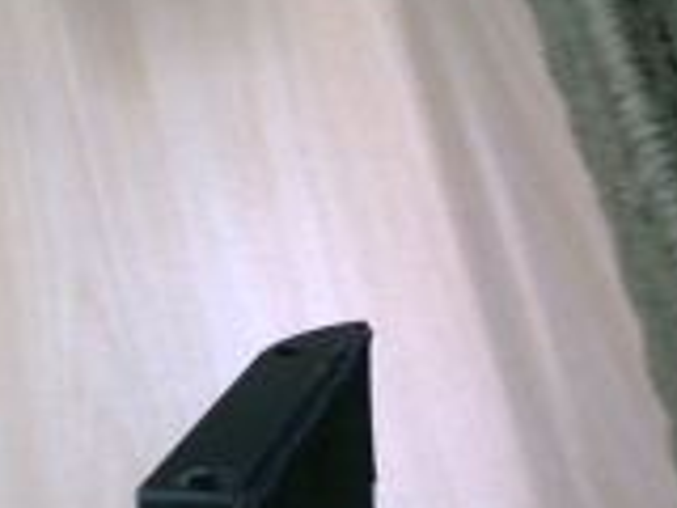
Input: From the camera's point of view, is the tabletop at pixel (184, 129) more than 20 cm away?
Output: yes
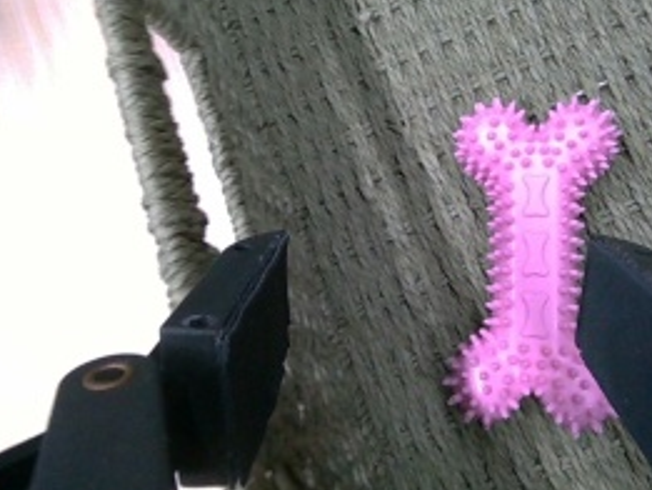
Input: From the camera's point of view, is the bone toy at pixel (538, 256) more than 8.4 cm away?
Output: yes
